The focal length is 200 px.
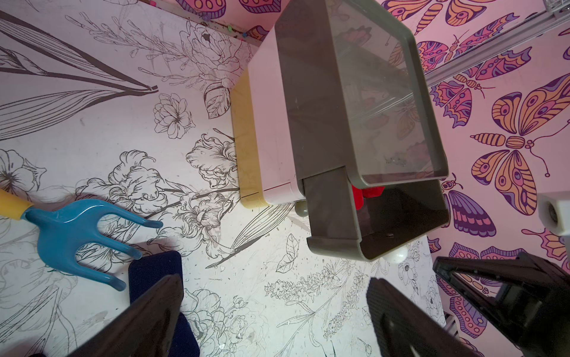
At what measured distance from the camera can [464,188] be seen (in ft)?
2.053

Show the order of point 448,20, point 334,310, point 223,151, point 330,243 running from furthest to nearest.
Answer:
point 448,20 → point 334,310 → point 223,151 → point 330,243

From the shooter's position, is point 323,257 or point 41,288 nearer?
point 41,288

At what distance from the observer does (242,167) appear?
317 millimetres

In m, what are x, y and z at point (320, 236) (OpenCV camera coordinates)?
(0.041, 0.054, 0.187)

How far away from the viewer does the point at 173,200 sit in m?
0.276

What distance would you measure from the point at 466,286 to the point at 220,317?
0.296m

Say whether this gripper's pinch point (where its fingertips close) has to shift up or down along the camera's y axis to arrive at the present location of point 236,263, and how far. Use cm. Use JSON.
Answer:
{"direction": "down", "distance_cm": 7.5}

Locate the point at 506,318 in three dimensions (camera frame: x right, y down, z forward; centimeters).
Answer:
(21.2, 12.3, 18.3)

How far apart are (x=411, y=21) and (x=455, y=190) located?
49.5 centimetres

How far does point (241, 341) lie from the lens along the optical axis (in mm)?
288

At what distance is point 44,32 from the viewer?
235mm

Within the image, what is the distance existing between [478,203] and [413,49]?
573mm

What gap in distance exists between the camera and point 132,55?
0.924 feet

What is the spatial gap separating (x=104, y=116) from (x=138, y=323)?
275mm

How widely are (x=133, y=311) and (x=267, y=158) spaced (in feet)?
0.664

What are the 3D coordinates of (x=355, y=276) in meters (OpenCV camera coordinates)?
(0.175, 0.208, 0.438)

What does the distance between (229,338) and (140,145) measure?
0.277 metres

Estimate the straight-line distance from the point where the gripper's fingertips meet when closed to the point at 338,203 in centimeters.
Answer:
9.4

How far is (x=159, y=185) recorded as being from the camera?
0.270m

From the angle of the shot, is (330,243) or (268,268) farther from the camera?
(268,268)

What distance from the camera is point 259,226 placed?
13.25 inches

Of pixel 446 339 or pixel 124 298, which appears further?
pixel 124 298

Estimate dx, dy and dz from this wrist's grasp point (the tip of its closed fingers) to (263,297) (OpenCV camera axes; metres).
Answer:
(-0.020, 0.132, 0.222)

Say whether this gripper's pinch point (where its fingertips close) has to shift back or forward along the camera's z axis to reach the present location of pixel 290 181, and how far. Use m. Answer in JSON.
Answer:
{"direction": "forward", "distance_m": 0.125}

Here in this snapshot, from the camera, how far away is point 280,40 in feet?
0.745

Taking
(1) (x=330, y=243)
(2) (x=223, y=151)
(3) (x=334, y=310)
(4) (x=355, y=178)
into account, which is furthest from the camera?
(3) (x=334, y=310)
